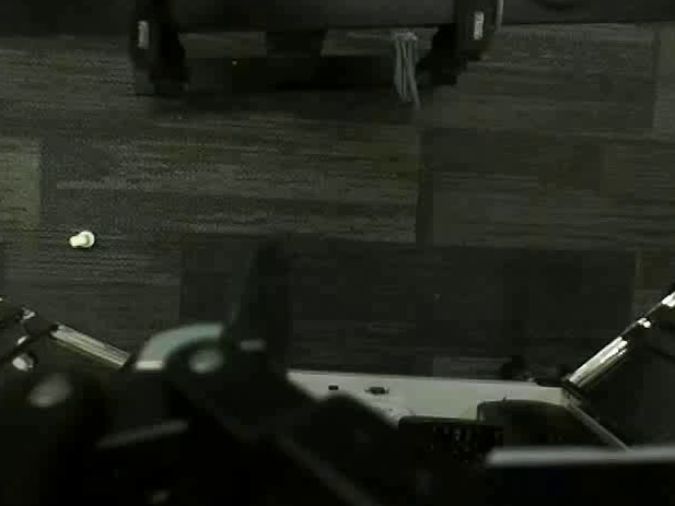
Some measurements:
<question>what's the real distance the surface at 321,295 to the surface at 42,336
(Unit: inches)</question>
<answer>Best guess: 20 inches.</answer>
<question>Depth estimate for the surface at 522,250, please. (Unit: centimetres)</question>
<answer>About 160 centimetres.</answer>
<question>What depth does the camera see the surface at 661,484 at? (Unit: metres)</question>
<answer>Around 0.09 metres.</answer>
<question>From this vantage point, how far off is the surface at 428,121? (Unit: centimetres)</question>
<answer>I'd estimate 158 centimetres.</answer>
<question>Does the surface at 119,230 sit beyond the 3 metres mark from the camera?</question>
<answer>No.</answer>
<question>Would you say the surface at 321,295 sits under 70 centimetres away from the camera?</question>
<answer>No.</answer>
